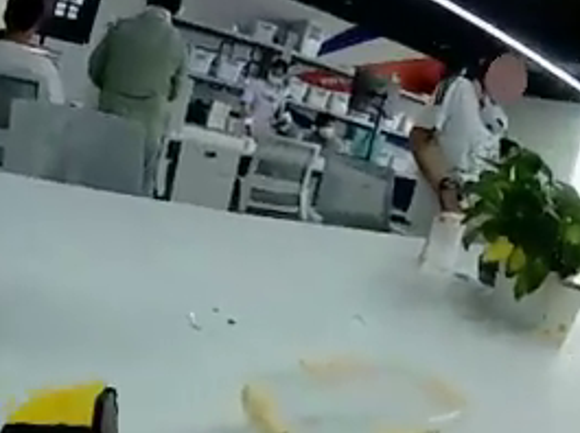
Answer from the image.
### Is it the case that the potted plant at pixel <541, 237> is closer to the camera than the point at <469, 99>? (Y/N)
Y.

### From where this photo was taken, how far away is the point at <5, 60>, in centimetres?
179.8 cm.

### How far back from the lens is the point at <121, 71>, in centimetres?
230.3 cm.

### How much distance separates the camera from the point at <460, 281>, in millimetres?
1079 mm.

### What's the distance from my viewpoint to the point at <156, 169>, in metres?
2.589 m.

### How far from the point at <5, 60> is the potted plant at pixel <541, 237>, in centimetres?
223.5 cm.

